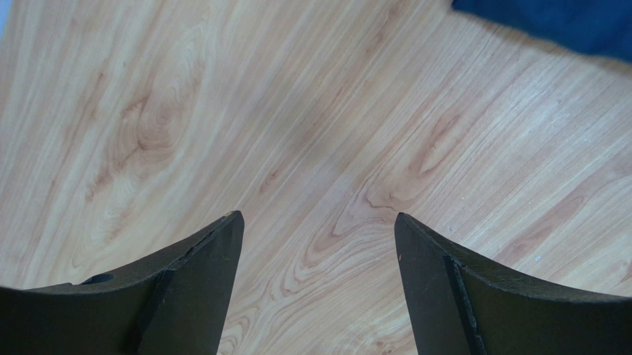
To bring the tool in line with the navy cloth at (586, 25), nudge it right.
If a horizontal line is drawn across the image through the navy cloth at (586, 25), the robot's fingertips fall below it.
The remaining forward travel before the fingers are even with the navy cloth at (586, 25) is 4.4in.
